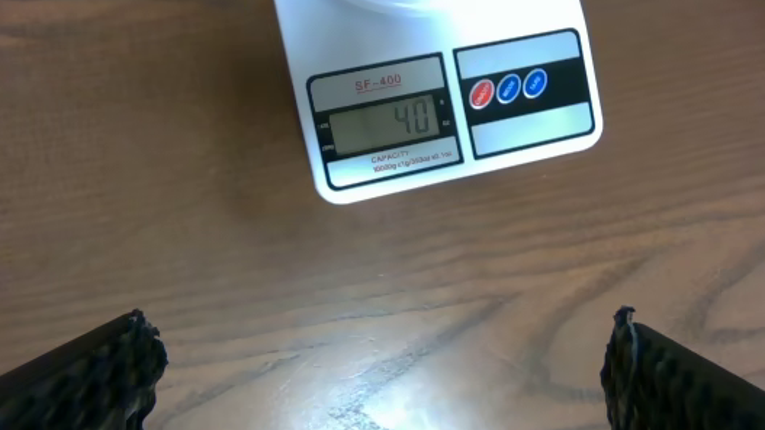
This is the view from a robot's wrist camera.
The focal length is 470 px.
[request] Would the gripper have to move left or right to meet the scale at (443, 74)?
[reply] Right, I think.
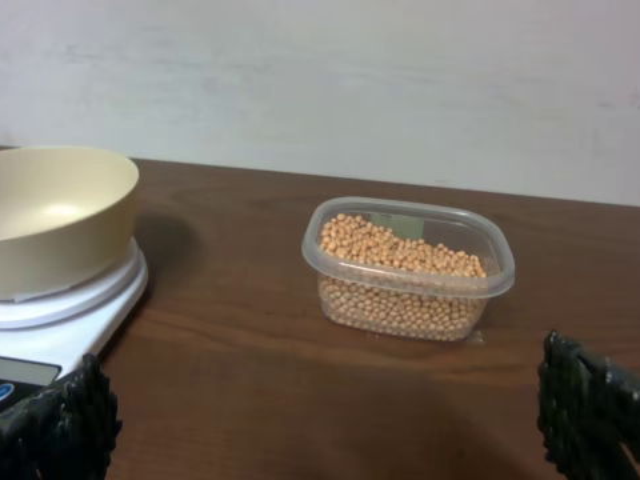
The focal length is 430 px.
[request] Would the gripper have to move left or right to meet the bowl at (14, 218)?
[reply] Left, I think.
